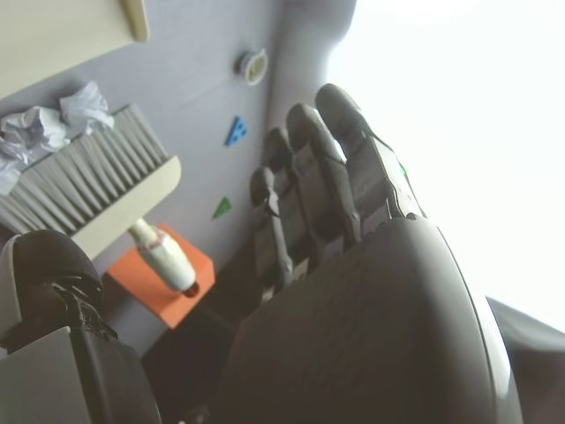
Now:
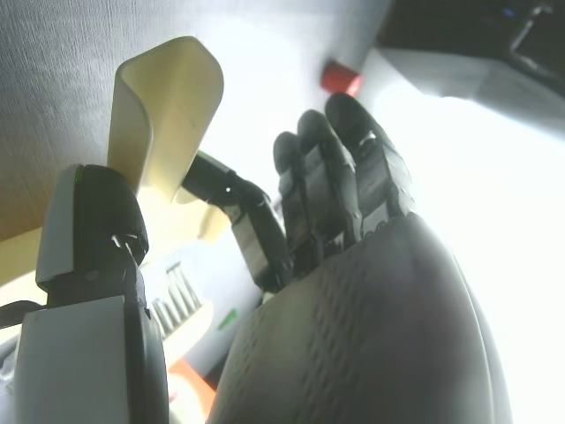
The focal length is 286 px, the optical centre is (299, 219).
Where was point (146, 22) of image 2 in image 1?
out of view
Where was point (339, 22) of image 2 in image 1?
out of view
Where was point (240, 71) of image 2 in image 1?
out of view
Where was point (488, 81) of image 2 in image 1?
out of view
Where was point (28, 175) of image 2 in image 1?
out of view
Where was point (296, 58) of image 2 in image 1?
out of view
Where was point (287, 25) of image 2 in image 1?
out of view
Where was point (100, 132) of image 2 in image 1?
out of view
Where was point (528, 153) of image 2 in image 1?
out of view
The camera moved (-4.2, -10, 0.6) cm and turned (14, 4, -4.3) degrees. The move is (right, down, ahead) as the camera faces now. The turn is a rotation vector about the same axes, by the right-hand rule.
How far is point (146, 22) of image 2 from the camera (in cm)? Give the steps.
Match in image 1: out of view, so can't triangulate
Depth by eye ≈ 11.9 cm
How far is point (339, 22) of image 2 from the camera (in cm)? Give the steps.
Match in image 1: out of view, so can't triangulate
Depth by eye ≈ 23.2 cm
